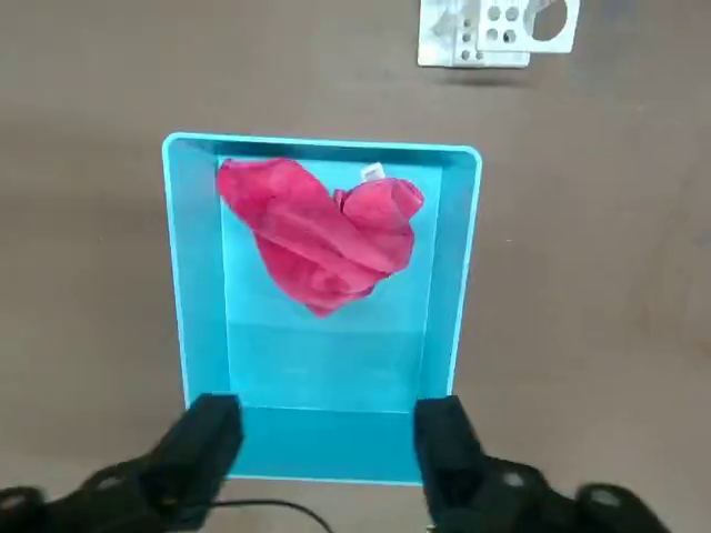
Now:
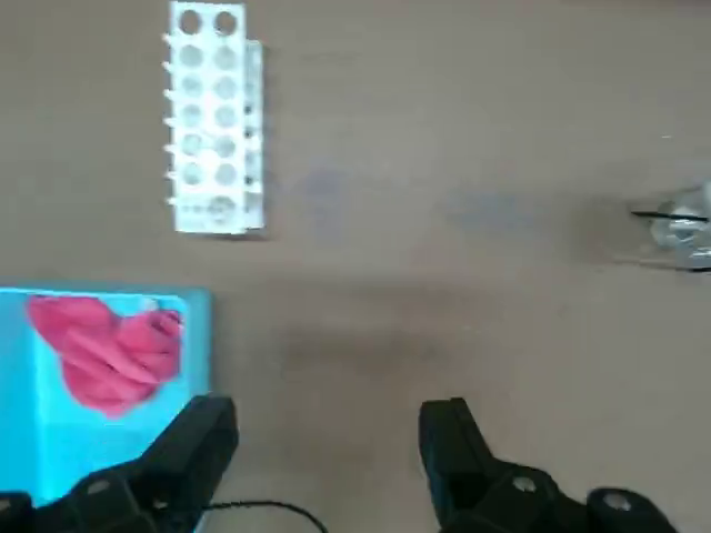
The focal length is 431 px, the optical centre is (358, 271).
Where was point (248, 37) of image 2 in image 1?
out of view
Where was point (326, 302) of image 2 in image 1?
[595, 175]
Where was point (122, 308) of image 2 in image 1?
[330, 179]
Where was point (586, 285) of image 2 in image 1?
out of view
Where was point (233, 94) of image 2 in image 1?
out of view
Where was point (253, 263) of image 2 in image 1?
[511, 119]
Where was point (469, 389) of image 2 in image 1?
out of view
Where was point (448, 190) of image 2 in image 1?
out of view
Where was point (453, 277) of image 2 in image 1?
out of view
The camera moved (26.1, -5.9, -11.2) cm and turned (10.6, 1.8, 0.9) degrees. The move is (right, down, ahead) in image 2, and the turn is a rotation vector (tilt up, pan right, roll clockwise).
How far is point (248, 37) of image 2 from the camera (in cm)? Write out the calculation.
In image 1: out of view, so can't triangulate
Estimated depth ≈ 50.2 cm
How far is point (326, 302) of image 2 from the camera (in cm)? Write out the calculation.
In image 1: (595, 175)
Lens distortion: small
With the camera's turn undone = (595, 175) rotated by (-10.6, -1.8, -0.9) degrees = (571, 254)
Shift in x = 571 - 326 = 245 px
Pixels from centre = 571 - 358 = 213 px
Depth = (focal length · move right - pixels from centre · move ahead) / shift = (431 · 26.1 - 213 · (-11.2)) / 245 = (11249.1 - (-2385.6)) / 245 = 13634.7 / 245 = 55.7 cm
